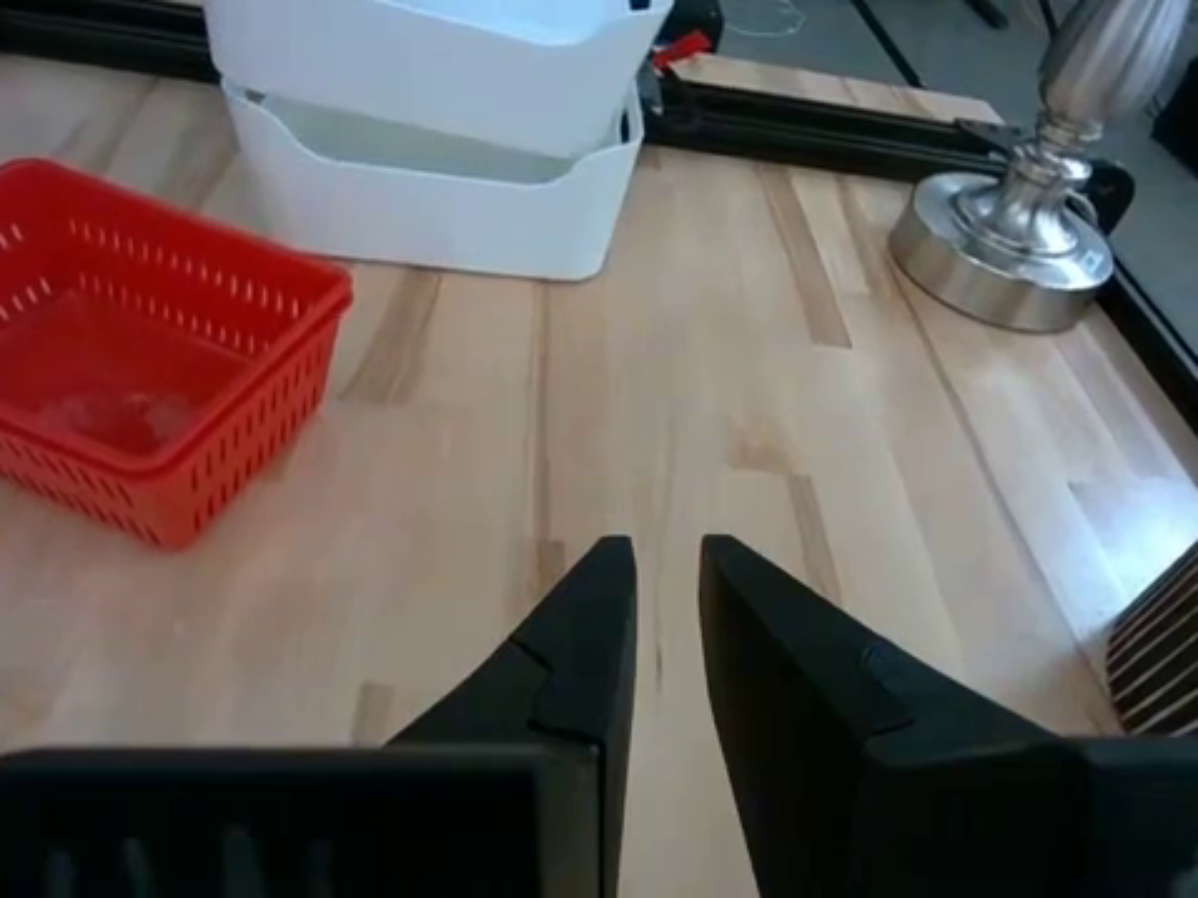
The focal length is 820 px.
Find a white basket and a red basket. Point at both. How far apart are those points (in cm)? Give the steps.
White basket: pixel (497, 68), depth ≈ 34.4 cm
Red basket: pixel (68, 332), depth ≈ 33.0 cm
Gap across the image ≈ 20.7 cm
Depth gap = 34.4 − 33.0 = 1.4 cm
Total distance = √(gap across the image² + depth gap²) = √(20.7² + 1.4²) = 20.7 cm
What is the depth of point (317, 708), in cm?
25.2
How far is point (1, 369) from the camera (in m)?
0.315
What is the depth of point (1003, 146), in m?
0.583
